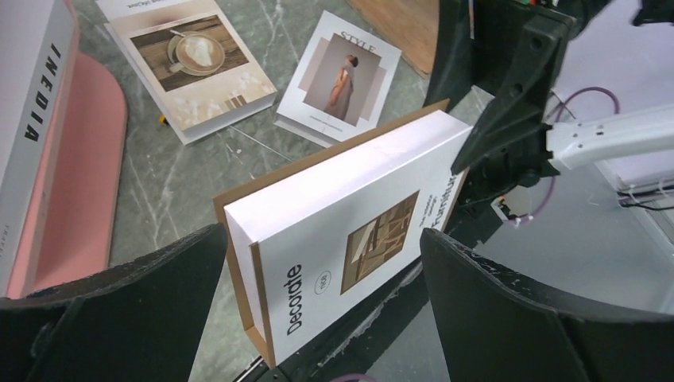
As the camera sees it, on which side, left or right, is the coffee-photo book near 209,85 free to be touched without a sideways swipe also catching the plain white book near 316,208?
Options: left | right
Answer: left
If a rail moved the gripper sideways until it reached the coffee-photo book near 209,85, would it carry the gripper left or right in the camera image?
Options: right | left
Answer: left
Towing the plain white book near 316,208 and the coffee-photo book near 209,85 away from the lens together, is the coffee-photo book near 209,85 the trailing one?
Options: no | yes
Answer: no
